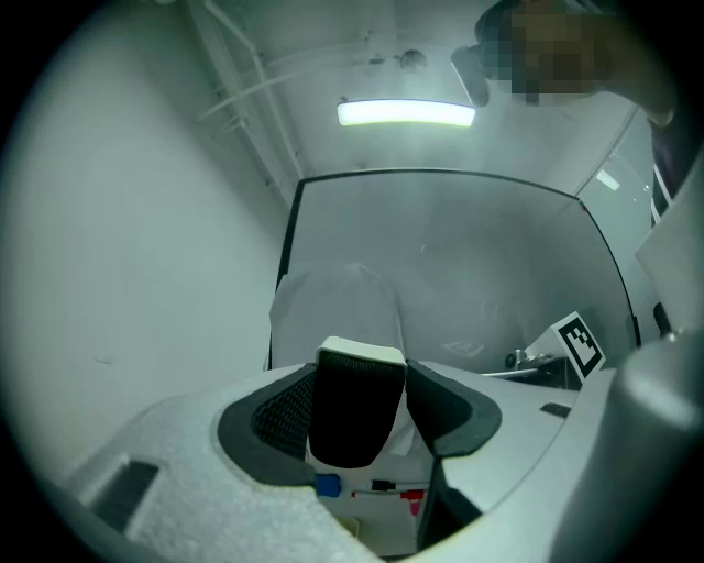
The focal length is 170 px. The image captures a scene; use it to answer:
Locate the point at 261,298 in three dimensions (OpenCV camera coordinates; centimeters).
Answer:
(-110.8, 19.1, 180.3)

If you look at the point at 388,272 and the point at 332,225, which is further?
the point at 332,225

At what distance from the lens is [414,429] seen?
0.595 ft

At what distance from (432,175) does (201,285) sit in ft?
5.319

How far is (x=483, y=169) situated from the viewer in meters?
1.936

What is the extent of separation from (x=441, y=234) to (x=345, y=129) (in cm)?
217.3

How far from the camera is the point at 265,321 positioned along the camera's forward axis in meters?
1.803

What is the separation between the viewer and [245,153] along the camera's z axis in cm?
150.8

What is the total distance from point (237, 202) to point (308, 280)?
6.300 feet

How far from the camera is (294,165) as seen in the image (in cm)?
179.4

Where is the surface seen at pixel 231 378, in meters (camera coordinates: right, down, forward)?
(-1.093, 0.854, 1.148)

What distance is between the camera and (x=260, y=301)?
177.4 centimetres

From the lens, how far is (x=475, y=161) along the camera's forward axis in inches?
71.88

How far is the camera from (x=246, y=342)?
1452 mm

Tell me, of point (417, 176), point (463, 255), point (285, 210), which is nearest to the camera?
point (463, 255)

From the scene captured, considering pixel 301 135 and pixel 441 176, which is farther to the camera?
pixel 301 135

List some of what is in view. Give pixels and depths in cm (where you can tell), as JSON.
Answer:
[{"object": "whiteboard box", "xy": [385, 506]}, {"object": "clamped eraser", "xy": [355, 385], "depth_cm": 9.3}]

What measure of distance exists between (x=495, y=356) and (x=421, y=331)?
0.441 ft
